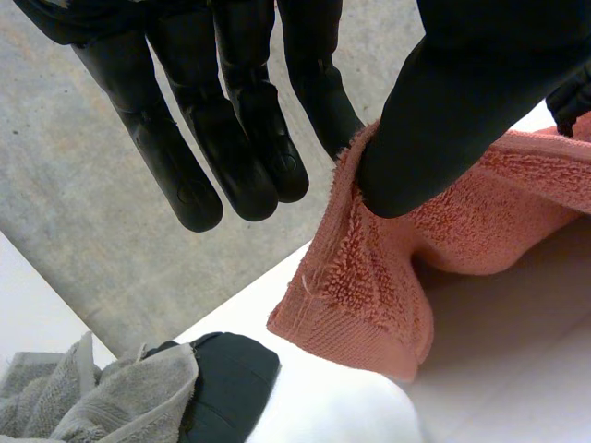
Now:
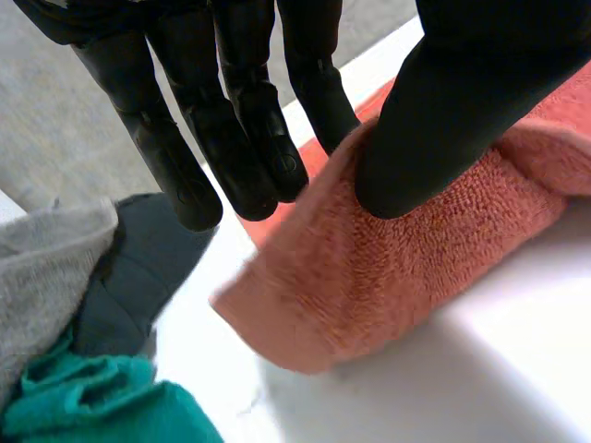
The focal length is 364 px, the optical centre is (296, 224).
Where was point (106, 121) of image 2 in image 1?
[168, 247]
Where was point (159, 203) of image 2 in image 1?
[226, 343]
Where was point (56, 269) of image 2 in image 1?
[157, 431]
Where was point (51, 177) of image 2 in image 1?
[116, 298]
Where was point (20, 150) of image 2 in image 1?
[93, 276]
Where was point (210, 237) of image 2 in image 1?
[274, 377]
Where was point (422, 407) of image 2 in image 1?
out of view
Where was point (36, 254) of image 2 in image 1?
[143, 418]
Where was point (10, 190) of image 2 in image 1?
[80, 311]
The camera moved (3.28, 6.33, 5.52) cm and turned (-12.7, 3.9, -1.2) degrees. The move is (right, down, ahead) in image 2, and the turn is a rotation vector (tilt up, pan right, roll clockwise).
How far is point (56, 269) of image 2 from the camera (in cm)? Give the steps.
Same point in image 1: (157, 431)
Lens distortion: small
Without the rotation = (157, 431) rotated by (12.7, -3.9, 1.2) degrees = (139, 336)
Parallax in x = 139 - 56 = 83 px
Pixels from centre = 139 - 296 = -157 px
Depth = (focal length · move right - pixels from centre · move ahead) / parallax = (364 · 3.28 - (-157) · 5.52) / 83 = (1193.92 - (-866.64)) / 83 = 2060.56 / 83 = 24.8 cm
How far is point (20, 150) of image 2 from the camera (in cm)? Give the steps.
Same point in image 1: (93, 276)
Lens distortion: small
Without the rotation = (93, 276) rotated by (12.7, -3.9, 1.2) degrees = (60, 191)
Parallax in y = 191 - 150 = 41 px
Pixels from centre = 191 - 224 = -33 px
Depth = (focal length · move down - pixels from centre · move ahead) / parallax = (364 · 6.33 - (-33) · 5.52) / 41 = (2304.12 - (-182.16)) / 41 = 2486.28 / 41 = 60.6 cm
